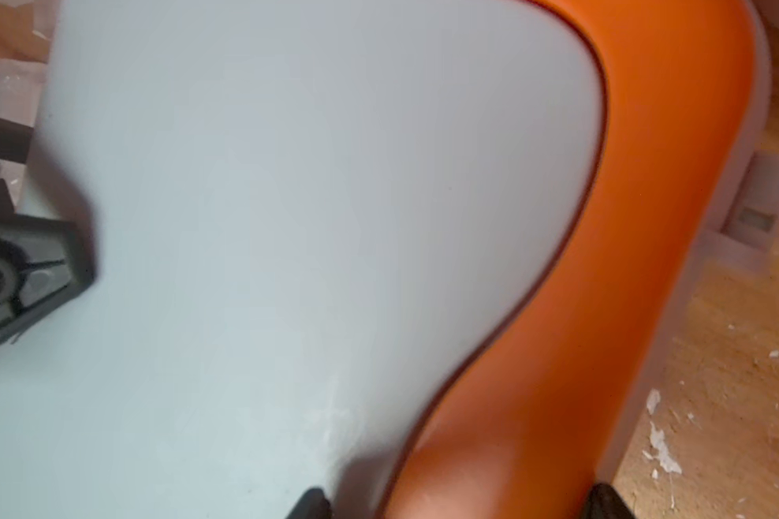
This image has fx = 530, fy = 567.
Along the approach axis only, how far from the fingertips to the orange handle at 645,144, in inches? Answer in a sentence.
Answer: Depth-wise, along the approach, the orange handle at 645,144 lies in front of the fingers by 0.5 in.
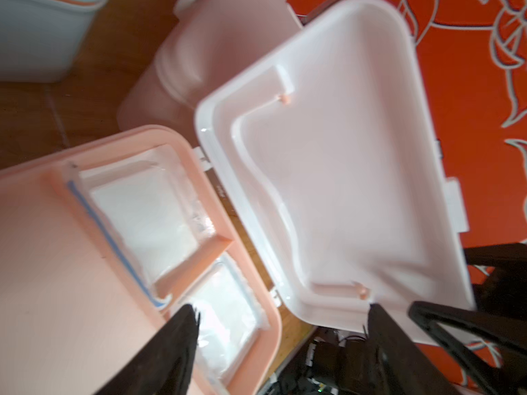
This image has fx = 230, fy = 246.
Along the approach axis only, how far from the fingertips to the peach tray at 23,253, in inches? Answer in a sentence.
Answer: Depth-wise, along the approach, the peach tray at 23,253 lies in front of the fingers by 1.3 in.
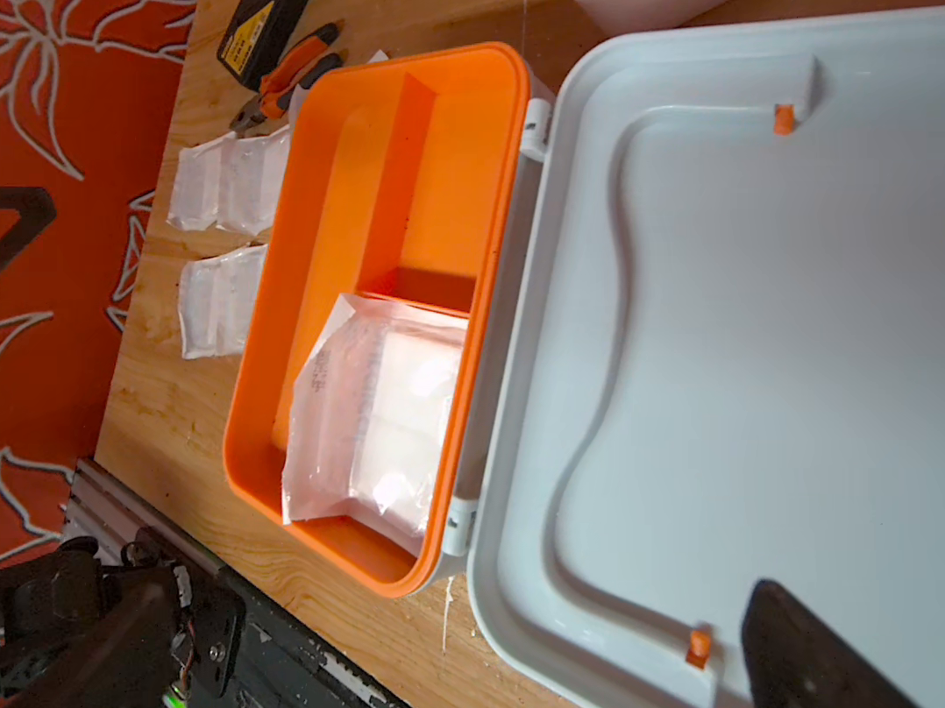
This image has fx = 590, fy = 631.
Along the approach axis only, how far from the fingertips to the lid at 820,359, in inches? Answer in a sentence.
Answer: Depth-wise, along the approach, the lid at 820,359 lies in front of the fingers by 4.0 in.
